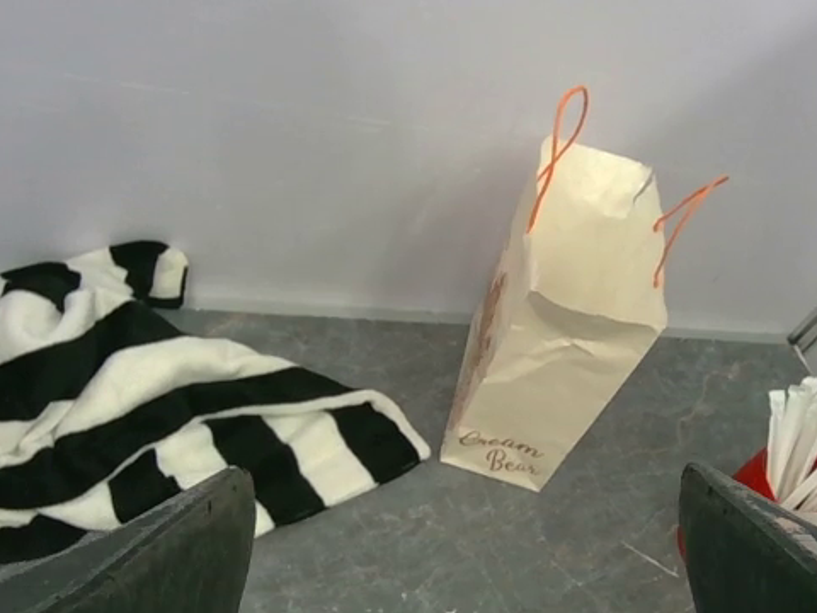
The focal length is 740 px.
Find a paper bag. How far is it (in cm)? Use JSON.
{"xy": [569, 320], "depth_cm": 58.7}
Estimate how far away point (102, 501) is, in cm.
60.4
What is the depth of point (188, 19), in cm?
57.9
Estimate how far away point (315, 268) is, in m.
0.81
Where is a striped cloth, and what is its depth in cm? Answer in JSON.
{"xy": [53, 412], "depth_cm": 61.1}
